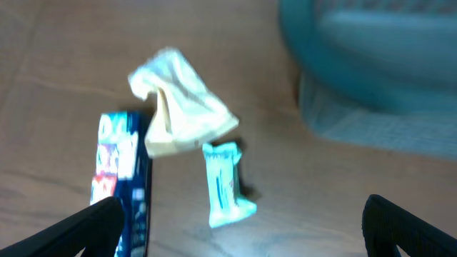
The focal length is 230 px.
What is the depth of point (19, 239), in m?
0.42
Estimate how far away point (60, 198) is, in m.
0.43
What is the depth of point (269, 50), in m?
0.44
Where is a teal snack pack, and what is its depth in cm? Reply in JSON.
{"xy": [232, 208], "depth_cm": 33.8}
